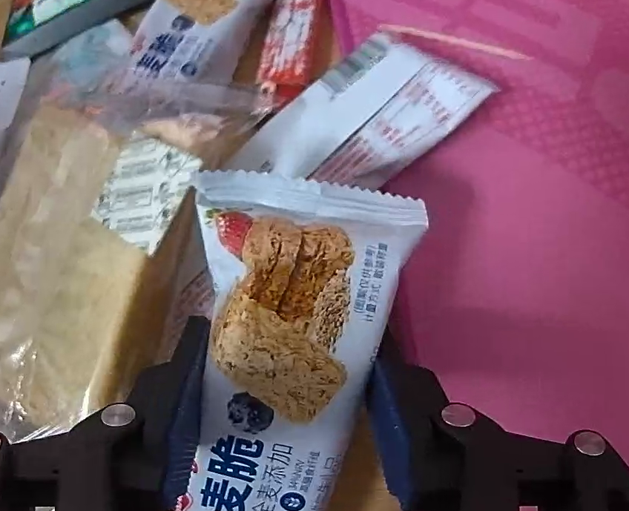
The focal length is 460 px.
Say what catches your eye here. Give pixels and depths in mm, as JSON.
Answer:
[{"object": "white whole-wheat cracker packet", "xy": [294, 337], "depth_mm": 99}, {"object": "pink mat", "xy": [615, 150], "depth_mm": 136}]

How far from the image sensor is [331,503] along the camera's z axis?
122mm

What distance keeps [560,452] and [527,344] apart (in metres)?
0.055

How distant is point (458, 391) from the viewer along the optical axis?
0.126m

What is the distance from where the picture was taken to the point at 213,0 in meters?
0.164

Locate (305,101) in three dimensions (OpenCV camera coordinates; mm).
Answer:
(-3, -51, 146)

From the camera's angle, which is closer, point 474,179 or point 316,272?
point 316,272

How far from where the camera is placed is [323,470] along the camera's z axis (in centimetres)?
10.0

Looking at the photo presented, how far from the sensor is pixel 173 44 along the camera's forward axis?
15.8 centimetres

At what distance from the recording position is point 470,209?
0.141 metres

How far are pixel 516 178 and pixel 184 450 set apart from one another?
0.416 feet

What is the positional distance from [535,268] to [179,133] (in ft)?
0.389

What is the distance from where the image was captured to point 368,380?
4.09 inches

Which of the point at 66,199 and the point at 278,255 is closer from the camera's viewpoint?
the point at 278,255

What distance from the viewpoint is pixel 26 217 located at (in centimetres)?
13.7

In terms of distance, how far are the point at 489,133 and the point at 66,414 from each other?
16.6 centimetres

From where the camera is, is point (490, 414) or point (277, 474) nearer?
point (277, 474)

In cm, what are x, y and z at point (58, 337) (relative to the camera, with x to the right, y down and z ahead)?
(-7.8, 2.7, 12.4)
